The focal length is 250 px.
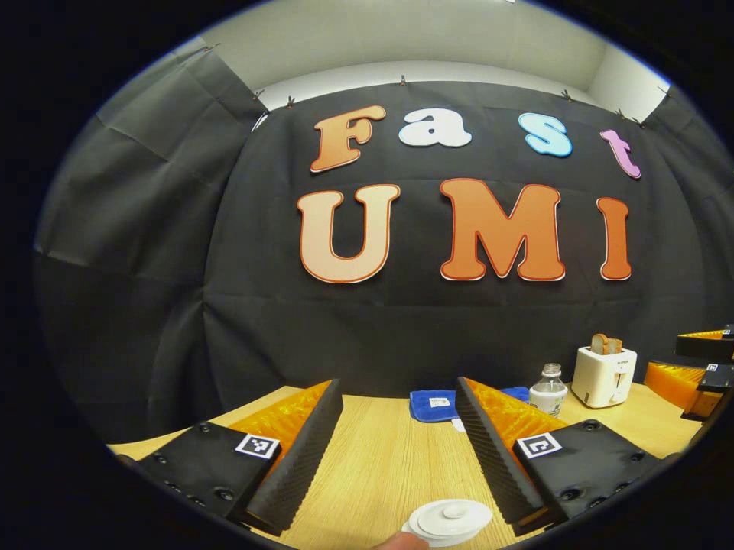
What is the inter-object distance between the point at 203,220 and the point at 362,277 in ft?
1.913

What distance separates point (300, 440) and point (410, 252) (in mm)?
617

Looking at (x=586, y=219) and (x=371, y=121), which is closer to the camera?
(x=586, y=219)

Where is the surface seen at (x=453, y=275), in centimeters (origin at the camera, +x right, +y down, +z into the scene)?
(23.0, 0.1, 62.1)

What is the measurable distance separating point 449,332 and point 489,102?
0.981m

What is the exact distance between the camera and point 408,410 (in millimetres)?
573

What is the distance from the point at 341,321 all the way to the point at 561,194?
80.1cm

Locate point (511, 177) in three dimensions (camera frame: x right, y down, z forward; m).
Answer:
(0.429, -0.346, 0.597)

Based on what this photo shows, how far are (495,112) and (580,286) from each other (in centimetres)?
75.9

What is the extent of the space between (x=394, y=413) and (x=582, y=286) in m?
0.669

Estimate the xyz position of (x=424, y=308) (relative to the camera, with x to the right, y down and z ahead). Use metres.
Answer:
(0.156, 0.105, 0.644)

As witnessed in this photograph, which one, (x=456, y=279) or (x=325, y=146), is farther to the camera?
(x=325, y=146)

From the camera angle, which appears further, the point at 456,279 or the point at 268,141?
the point at 268,141

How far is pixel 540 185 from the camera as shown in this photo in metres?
0.555

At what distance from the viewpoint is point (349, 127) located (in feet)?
2.515

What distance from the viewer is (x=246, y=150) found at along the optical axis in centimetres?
79.8

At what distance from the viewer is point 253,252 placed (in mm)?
739

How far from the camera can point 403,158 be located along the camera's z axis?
26.99 inches

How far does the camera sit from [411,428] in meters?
0.465

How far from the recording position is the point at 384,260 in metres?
0.674

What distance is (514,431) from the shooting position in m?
0.069
